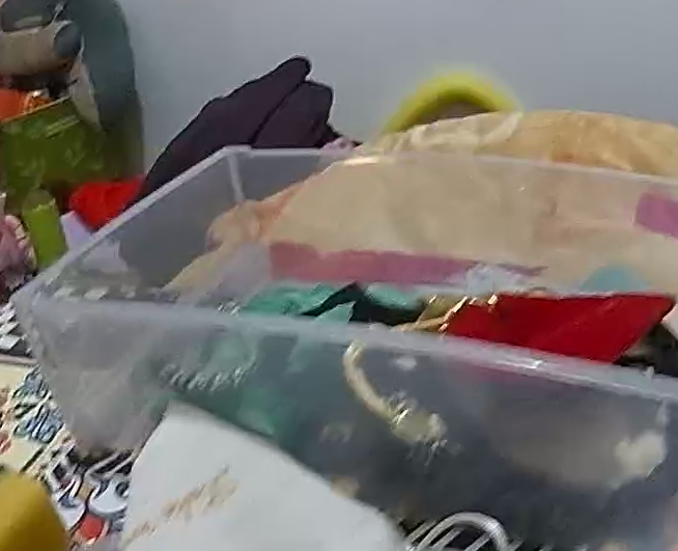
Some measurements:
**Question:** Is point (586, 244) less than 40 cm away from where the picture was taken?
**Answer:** Yep.

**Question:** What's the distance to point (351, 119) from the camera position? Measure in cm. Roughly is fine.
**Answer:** Around 168 cm.

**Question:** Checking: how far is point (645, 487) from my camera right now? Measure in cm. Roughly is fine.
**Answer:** Around 16 cm.

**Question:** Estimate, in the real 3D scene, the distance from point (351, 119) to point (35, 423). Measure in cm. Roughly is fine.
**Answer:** Around 149 cm.

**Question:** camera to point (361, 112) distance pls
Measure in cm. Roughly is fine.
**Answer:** Around 166 cm.

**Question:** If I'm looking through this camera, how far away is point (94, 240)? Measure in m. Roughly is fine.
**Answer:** Around 0.25 m.

